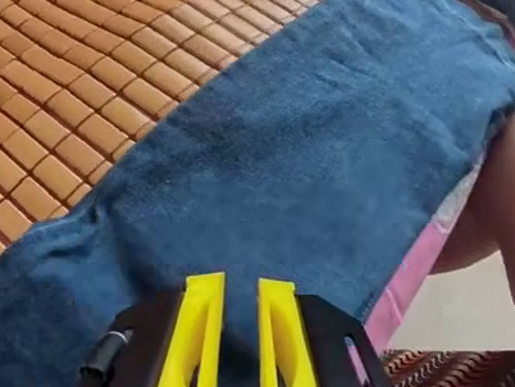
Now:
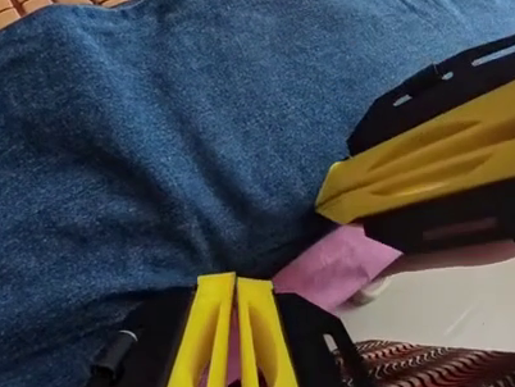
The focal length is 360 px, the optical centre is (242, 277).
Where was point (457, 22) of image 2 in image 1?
[378, 80]
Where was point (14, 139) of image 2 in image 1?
[39, 382]
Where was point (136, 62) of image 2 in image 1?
[109, 266]
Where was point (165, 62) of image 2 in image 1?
[132, 256]
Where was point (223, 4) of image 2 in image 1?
[160, 177]
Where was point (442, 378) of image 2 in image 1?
out of view
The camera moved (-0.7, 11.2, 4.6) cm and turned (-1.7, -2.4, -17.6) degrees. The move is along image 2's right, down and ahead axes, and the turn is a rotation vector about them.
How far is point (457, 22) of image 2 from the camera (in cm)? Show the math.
Match in image 1: (378, 80)
Lens distortion: too large to triangulate
Depth by eye ≈ 30.8 cm
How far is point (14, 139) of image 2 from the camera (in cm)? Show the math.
Match in image 1: (39, 382)
Lens distortion: too large to triangulate
Depth by eye ≈ 19.8 cm
